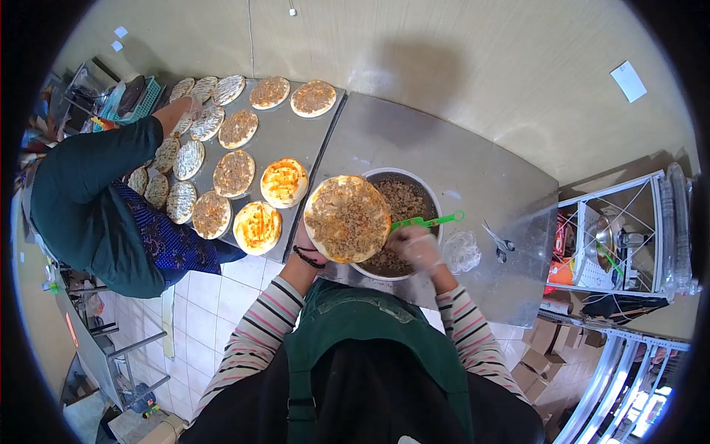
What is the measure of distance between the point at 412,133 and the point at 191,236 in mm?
860

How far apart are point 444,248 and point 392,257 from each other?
0.20m

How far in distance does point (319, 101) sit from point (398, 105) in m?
0.26

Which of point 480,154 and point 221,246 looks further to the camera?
point 221,246

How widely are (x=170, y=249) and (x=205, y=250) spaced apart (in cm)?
26.0

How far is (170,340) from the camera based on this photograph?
117.6 centimetres

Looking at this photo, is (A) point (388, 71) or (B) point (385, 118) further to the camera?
(B) point (385, 118)

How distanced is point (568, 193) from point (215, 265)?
5.633 feet

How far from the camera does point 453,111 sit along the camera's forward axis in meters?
0.61

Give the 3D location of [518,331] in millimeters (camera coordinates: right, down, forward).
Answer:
(1144, 723, 1218)

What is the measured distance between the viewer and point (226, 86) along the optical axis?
0.62 m

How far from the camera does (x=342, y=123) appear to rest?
66.5cm

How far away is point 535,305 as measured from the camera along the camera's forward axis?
1.962ft

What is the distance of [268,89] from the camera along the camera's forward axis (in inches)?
24.63

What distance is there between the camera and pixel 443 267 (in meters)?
0.40

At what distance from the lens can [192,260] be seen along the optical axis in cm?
66.6

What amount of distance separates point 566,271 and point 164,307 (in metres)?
2.64

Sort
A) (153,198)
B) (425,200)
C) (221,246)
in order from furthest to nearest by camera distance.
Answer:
(221,246), (153,198), (425,200)

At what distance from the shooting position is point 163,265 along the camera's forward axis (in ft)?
1.62

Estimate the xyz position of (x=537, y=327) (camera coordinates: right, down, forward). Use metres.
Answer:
(1.204, 0.647, 1.077)

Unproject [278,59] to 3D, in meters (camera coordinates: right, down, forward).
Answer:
(-0.266, -0.568, 0.555)

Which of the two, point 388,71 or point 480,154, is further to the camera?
point 480,154

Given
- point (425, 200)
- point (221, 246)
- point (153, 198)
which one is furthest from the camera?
point (221, 246)
